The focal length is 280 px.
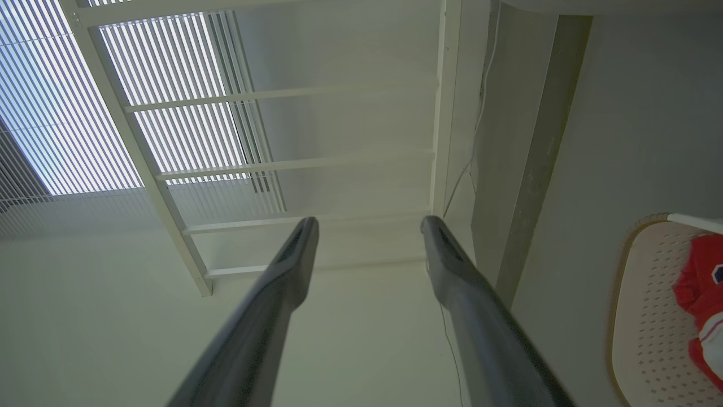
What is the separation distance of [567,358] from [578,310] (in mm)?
140

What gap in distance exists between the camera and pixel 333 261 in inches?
40.06

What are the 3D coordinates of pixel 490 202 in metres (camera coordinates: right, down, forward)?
(0.360, -0.004, 0.772)

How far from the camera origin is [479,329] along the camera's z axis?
0.064 m

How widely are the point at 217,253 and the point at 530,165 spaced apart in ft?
3.570

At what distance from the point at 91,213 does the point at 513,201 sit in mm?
1522

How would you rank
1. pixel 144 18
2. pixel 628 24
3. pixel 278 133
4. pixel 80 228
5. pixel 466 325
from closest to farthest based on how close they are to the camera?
pixel 466 325 < pixel 628 24 < pixel 144 18 < pixel 278 133 < pixel 80 228

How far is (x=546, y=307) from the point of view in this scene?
27.28 inches

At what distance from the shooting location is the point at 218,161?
865 millimetres

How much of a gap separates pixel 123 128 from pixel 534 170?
107.1 cm

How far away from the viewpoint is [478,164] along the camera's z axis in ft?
2.692

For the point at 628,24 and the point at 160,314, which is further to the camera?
the point at 160,314

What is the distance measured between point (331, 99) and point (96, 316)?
1.203 meters

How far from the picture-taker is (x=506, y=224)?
0.806m

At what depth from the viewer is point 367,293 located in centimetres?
102.1

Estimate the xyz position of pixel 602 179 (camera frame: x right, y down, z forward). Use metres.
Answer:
(0.442, -0.044, 0.495)

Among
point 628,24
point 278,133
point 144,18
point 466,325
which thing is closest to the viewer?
point 466,325

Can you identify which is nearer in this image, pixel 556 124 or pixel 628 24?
pixel 628 24

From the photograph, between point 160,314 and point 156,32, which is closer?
point 156,32

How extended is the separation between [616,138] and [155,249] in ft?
4.696

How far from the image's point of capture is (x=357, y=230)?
1051mm

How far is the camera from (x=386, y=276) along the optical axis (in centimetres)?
103.5

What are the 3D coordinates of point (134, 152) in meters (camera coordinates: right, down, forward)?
(-0.636, -0.142, 0.759)
